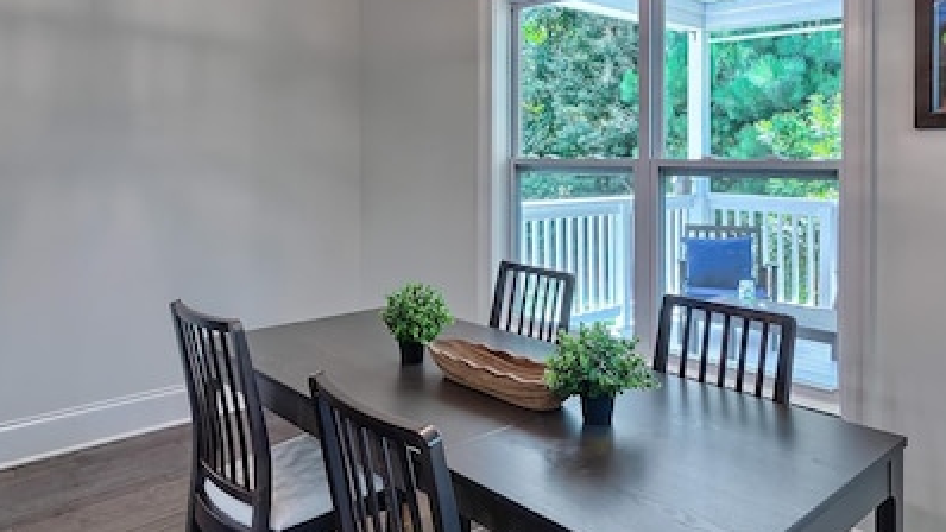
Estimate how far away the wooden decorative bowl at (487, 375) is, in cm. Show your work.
Edges: (428, 356), (562, 400)
Physical span ≈ 35.7 cm
Span in pixels = sqrt((562 - 428)^2 + (400 - 356)^2) = 141 px
Focal length ≈ 720 px
Depth = focal length * physical span / span in pixels = 720 * 35.7 / 141 = 182.3 cm
